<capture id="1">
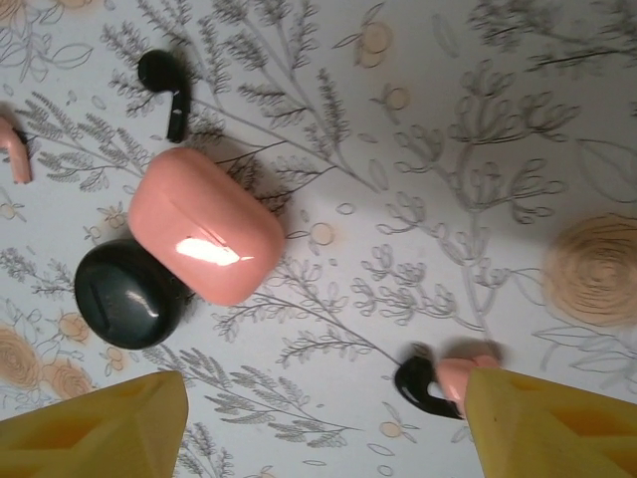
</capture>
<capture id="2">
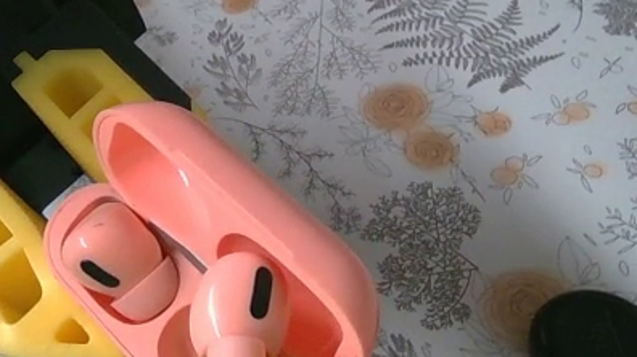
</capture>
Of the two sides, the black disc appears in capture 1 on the left.
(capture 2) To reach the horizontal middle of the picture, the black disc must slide left.
